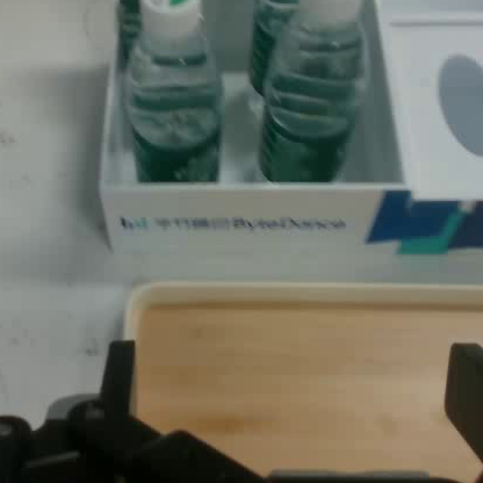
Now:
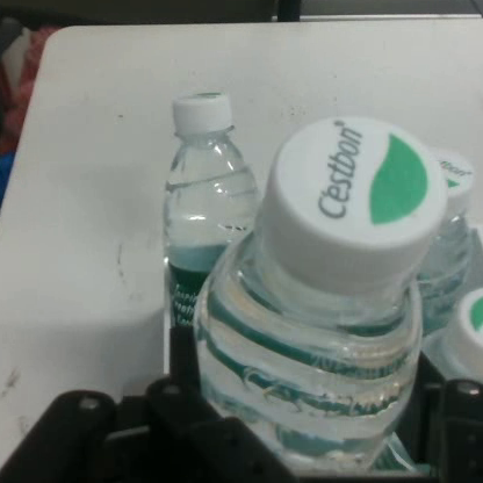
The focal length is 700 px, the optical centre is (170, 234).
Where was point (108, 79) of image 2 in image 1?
out of view
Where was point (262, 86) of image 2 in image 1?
out of view
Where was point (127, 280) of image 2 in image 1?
[92, 34]
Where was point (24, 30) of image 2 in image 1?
out of view
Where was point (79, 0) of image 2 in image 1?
out of view
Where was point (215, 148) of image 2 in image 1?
out of view
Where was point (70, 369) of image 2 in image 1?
[41, 99]
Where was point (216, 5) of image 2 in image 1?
out of view
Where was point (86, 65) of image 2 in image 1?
out of view
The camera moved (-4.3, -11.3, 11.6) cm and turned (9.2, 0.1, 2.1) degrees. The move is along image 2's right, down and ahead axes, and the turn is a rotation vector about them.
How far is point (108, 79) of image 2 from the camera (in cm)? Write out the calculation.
Same point in image 1: out of view, so can't triangulate
Depth by eye ≈ 73.2 cm
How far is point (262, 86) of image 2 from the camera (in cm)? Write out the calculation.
Same point in image 1: out of view, so can't triangulate
Depth by eye ≈ 70.6 cm
